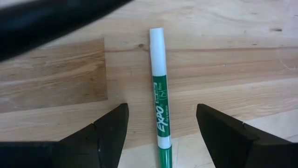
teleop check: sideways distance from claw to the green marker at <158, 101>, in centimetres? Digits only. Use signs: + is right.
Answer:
-0.5
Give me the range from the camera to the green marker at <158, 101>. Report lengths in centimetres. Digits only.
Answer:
9.7
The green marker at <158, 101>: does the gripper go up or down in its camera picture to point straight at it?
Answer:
up
